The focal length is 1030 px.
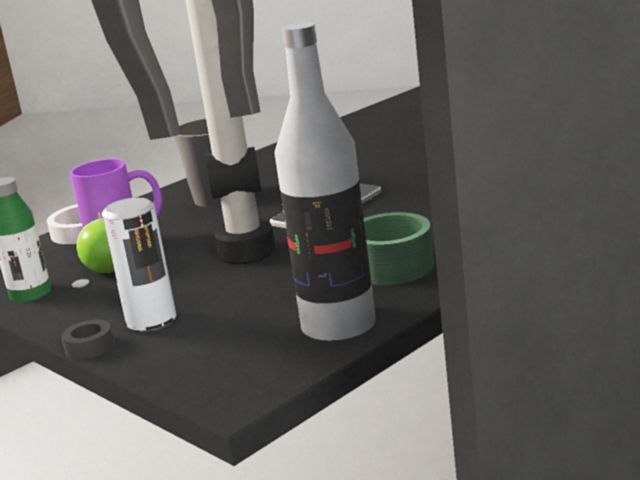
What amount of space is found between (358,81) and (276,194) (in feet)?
10.926

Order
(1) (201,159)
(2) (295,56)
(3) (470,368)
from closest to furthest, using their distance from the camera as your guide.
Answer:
(3) (470,368) < (2) (295,56) < (1) (201,159)

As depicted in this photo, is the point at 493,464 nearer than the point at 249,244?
Yes

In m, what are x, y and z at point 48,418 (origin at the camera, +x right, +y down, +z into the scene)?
(-0.602, 0.396, 2.280)

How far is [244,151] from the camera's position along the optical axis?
1184mm

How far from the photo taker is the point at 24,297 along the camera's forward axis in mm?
1192

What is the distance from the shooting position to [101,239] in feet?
3.958

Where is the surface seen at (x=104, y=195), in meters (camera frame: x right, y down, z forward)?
(-0.264, -0.055, 1.261)

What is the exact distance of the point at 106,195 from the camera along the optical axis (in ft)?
4.140

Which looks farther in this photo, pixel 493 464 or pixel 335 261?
pixel 335 261

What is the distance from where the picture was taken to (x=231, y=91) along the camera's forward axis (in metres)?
0.672

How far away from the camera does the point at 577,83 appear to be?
0.632 meters

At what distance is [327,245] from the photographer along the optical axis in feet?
3.176

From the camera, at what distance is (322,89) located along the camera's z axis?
944mm

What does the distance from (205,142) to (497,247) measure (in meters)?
0.821

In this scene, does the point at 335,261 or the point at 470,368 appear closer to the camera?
the point at 470,368

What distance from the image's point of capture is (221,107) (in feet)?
3.784

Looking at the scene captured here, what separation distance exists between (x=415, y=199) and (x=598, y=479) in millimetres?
641

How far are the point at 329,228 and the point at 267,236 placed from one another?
262mm

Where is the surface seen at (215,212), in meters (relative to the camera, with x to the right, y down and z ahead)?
(-0.142, -0.037, 1.396)

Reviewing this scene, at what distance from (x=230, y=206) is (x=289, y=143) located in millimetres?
270

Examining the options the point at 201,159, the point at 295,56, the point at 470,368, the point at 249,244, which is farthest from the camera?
the point at 201,159

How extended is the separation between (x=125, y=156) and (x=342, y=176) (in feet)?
10.926
